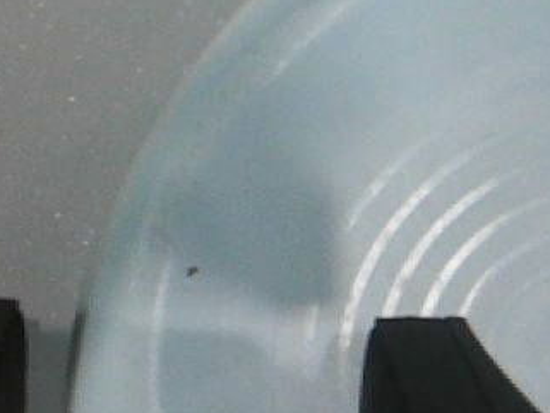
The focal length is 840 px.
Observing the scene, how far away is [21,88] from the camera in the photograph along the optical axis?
0.432ft

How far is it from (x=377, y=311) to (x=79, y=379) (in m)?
0.054

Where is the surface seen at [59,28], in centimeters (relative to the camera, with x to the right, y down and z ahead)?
(-3.4, -2.8, 13.1)

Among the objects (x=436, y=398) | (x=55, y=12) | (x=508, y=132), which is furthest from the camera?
(x=508, y=132)

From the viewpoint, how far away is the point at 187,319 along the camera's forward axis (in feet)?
0.480

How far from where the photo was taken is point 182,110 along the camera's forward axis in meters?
0.138

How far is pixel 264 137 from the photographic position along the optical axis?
0.141 meters

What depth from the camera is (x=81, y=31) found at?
0.132 m

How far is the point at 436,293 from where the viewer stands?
15.7 cm

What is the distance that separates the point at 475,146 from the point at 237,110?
4.3 cm

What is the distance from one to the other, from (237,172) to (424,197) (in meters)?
0.034

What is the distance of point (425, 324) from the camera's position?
11.5 centimetres

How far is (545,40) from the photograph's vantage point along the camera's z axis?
0.148 m

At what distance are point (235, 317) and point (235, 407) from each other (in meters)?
0.017

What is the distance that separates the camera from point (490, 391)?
0.330ft

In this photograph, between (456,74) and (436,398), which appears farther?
(456,74)

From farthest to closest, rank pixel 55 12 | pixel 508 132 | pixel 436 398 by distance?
1. pixel 508 132
2. pixel 55 12
3. pixel 436 398

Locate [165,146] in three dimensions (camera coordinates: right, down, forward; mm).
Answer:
(-18, -10, 139)

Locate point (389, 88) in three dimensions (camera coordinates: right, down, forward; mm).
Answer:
(19, -20, 144)

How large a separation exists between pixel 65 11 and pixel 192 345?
0.061 metres

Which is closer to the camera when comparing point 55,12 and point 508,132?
point 55,12

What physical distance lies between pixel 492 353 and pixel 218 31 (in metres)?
0.079

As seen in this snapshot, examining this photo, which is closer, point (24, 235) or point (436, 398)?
point (436, 398)
